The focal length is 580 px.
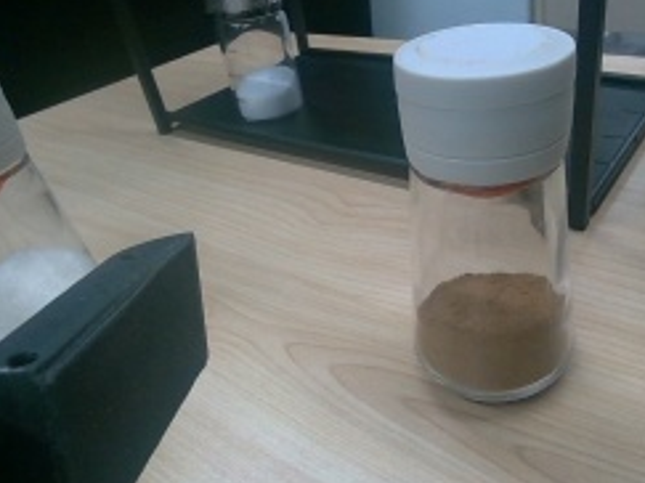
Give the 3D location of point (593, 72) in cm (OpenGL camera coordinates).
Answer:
(13.7, 8.6, -27.3)

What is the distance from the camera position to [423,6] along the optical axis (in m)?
1.841

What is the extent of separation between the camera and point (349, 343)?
0.965 feet

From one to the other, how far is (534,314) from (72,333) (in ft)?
0.594

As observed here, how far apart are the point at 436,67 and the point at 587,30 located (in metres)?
0.138

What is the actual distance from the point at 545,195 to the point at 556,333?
65 mm

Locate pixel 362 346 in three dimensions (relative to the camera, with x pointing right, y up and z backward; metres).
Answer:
(0.021, -0.052, -0.290)

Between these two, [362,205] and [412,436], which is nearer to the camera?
[412,436]

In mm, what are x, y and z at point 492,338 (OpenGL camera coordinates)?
(66, -38, -218)

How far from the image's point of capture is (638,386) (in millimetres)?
234

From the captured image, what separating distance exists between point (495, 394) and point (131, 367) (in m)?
0.187

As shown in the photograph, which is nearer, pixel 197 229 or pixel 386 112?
pixel 197 229

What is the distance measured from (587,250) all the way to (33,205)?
0.280m

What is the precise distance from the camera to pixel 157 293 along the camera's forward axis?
84 mm

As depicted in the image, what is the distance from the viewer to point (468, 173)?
18.4 cm

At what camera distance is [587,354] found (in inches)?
10.02

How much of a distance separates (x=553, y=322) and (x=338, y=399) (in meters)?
0.103

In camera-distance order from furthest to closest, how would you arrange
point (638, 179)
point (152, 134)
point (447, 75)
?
point (152, 134), point (638, 179), point (447, 75)

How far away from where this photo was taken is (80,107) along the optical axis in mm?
689

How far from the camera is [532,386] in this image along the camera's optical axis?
0.230 metres

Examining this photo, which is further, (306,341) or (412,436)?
(306,341)

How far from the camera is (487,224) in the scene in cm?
19.5

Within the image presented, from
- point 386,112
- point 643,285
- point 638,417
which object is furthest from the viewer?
point 386,112
